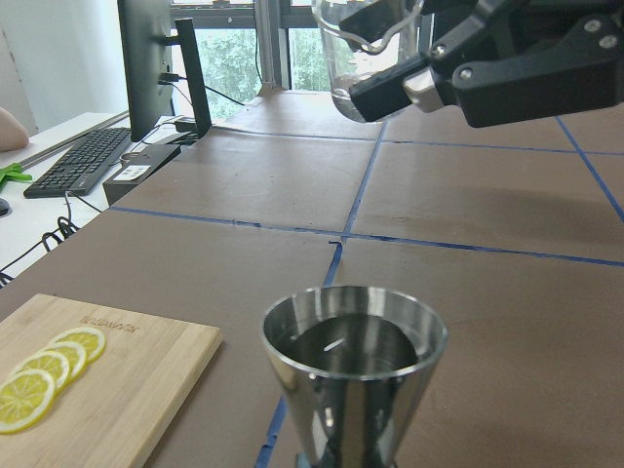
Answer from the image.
Prompt: Which of the two, point 58,199 or point 73,134, is further from the camera?
a) point 58,199 b) point 73,134
Response: b)

Prompt: how about point 340,219, is it farther than 53 inches from the camera
a) No b) Yes
Response: a)

Prompt: Which is closer to the camera if you compare point 402,57 and point 173,395?
a) point 402,57 b) point 173,395
Response: a)

Prompt: In this picture, how far from the camera is point 247,252?
a) 50.3 inches b) 24.8 inches c) 207.1 inches d) 102.0 inches
Response: b)

Prompt: What's the depth of point 452,214 in this frame?
a) 18.6 inches b) 60.3 inches c) 27.5 inches d) 40.7 inches
Response: c)

Prompt: How far is it from point 247,252 over to point 58,199?
a) 37.4 inches b) 24.7 inches
Response: b)

Prompt: Work out how far point 173,395 is from point 402,57.
a) 8.0 inches b) 4.9 inches c) 13.2 inches d) 21.7 inches
Response: c)

Prompt: how far away is point 73,134 from point 340,219
a) 21.8 inches b) 42.7 inches
Response: b)

